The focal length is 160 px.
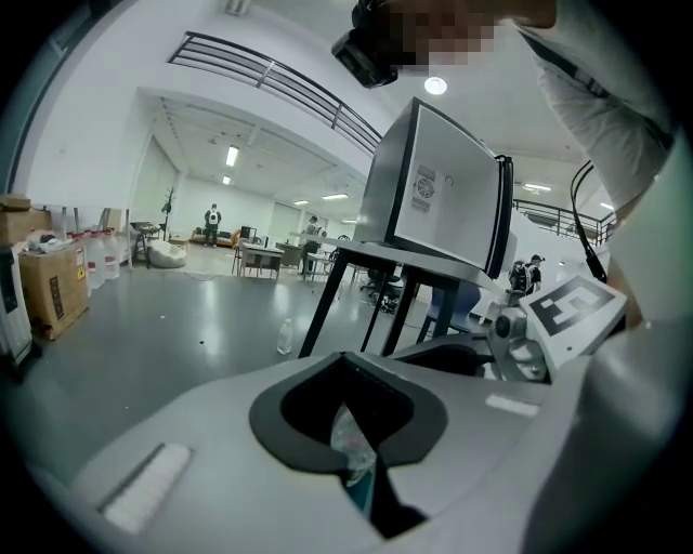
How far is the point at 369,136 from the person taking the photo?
3.11m

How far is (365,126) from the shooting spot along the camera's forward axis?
2946 millimetres

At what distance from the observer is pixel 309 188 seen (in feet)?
15.27

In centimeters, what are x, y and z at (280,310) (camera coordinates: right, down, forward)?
(-65.8, 39.2, 166.7)

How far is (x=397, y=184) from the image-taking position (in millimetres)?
350

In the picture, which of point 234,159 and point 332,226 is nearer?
point 234,159

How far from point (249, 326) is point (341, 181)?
3.90m

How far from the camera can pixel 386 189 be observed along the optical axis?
0.42 m

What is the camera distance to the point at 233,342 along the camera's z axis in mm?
961

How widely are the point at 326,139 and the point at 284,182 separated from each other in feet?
8.27

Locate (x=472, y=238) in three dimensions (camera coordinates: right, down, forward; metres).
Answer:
(0.518, -0.139, 0.543)

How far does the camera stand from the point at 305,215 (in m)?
5.81

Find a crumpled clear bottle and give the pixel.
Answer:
(354, 460)

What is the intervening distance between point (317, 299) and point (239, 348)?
1405 mm

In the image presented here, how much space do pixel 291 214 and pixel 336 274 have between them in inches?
233.20

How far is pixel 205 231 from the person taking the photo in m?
4.57

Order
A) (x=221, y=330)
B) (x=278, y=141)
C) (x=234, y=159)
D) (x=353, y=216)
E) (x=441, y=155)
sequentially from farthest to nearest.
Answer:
(x=353, y=216), (x=234, y=159), (x=278, y=141), (x=221, y=330), (x=441, y=155)

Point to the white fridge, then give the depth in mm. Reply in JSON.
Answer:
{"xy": [444, 195], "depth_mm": 605}

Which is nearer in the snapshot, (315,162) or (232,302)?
(232,302)
